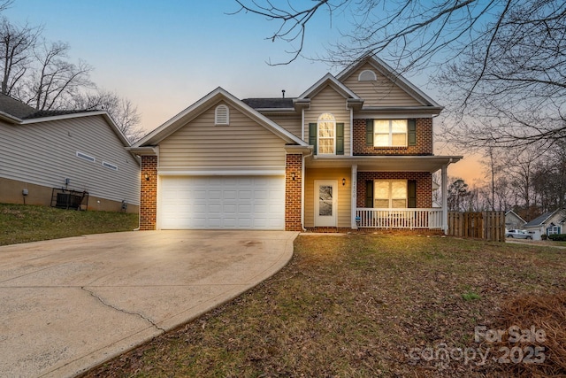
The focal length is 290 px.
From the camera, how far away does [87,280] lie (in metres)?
4.39

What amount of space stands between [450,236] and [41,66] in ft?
115

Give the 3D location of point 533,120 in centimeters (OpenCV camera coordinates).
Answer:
(392, -106, 455)

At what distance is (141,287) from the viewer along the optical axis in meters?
4.05

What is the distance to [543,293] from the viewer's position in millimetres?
3941

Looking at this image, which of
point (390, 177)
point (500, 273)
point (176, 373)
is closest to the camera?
point (176, 373)

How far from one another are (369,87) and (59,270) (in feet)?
44.0

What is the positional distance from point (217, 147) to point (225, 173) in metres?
1.06

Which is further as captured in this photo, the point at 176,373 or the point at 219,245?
the point at 219,245

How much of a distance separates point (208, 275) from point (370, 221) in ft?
30.6

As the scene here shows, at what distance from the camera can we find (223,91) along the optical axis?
36.2 ft

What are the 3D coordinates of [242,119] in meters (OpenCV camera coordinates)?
(-1.56, -2.67, 11.25)

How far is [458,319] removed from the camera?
127 inches

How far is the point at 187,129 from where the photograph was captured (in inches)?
448

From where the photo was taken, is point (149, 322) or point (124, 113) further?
point (124, 113)

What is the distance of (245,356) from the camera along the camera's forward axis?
2492mm

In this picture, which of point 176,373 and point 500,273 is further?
point 500,273

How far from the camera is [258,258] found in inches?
229

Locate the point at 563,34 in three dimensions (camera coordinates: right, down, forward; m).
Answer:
(3.52, -1.94, 3.65)

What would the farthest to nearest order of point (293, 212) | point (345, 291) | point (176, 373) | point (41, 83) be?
point (41, 83) → point (293, 212) → point (345, 291) → point (176, 373)

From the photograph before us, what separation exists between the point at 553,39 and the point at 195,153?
10.2 m

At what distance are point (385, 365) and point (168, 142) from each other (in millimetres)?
10896

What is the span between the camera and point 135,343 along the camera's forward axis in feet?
8.45
